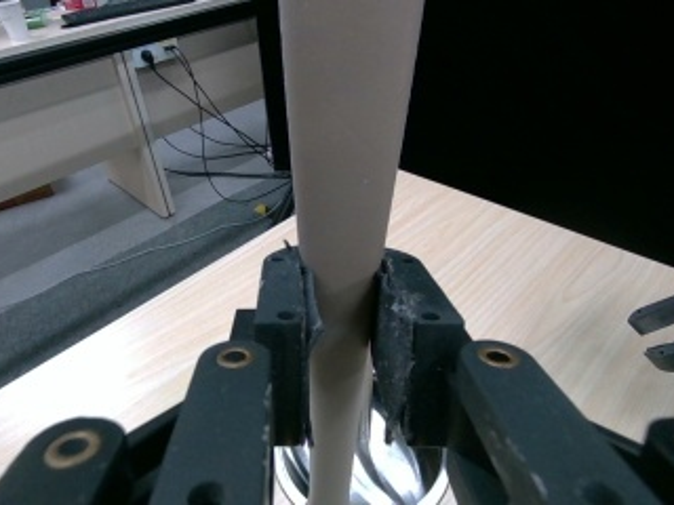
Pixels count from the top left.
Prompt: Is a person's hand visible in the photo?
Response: No, there is no person's hand in view.

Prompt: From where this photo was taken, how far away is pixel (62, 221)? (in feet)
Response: roughly 6.2 ft

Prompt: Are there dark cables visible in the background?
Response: Yes, dark cables hang beneath the desk in the background.

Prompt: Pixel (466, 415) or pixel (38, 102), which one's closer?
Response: pixel (466, 415)

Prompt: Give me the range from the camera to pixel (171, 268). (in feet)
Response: roughly 5.4 ft

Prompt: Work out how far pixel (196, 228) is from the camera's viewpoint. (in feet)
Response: roughly 6.0 ft

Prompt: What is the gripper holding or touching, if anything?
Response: A pale, smooth, elongated object

